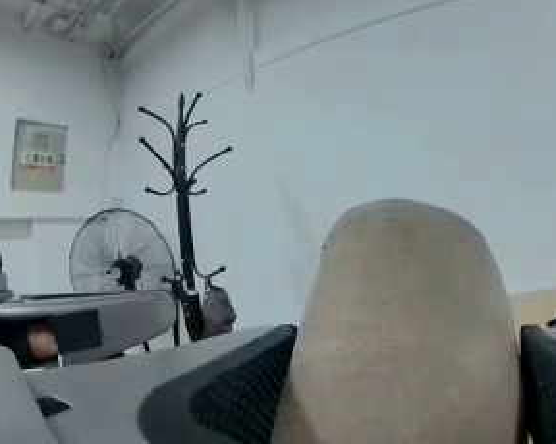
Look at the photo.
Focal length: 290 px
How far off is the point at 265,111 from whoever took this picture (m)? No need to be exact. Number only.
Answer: 1.8
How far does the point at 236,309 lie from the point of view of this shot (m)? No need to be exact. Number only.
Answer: 2.0
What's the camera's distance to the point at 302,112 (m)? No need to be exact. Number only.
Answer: 1.6
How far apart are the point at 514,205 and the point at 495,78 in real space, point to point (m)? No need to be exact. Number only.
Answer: 0.6
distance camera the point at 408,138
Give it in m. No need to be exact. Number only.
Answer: 1.3
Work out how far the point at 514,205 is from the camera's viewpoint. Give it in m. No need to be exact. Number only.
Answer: 1.0
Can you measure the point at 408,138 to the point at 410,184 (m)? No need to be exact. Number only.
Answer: 0.2
